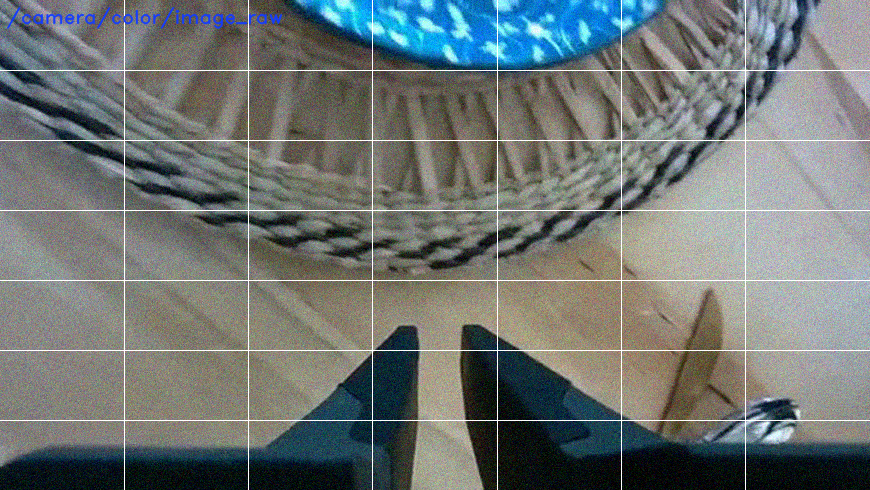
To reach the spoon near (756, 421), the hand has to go right.
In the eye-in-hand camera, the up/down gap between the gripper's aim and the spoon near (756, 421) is 0.082 m down.
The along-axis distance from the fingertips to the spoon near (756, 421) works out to 0.080 m.
